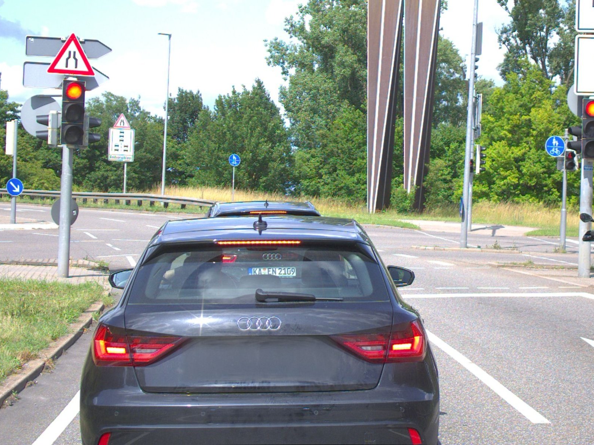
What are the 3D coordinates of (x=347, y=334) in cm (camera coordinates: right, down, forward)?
(23, 51, 586)

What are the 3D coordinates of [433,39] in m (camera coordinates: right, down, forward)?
(6.85, -9.12, 63.75)

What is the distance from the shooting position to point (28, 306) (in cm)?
1530

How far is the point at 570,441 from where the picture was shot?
800 cm

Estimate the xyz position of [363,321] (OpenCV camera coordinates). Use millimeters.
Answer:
(300, 443, 5735)

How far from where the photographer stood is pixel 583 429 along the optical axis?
8334mm

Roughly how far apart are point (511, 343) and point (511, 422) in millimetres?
4587

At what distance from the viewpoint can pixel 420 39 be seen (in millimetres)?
64037

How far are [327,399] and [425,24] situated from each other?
59601 mm

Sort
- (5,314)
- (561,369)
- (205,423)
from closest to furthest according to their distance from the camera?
(205,423), (561,369), (5,314)

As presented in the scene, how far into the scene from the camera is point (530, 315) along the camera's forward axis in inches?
631

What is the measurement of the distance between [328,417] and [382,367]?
349 millimetres

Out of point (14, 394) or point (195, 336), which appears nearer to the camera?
point (195, 336)

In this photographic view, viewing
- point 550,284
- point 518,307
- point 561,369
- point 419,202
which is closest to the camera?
point 561,369

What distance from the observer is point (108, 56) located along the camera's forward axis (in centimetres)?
2239

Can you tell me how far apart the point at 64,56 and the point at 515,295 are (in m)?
8.73

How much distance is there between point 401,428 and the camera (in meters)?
5.74

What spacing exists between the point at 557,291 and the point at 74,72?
355 inches

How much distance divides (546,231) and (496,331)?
3596 centimetres

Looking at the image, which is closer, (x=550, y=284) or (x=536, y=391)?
(x=536, y=391)

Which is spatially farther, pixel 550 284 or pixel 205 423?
pixel 550 284

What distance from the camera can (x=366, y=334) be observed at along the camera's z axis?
230 inches

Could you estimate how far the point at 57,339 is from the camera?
491 inches
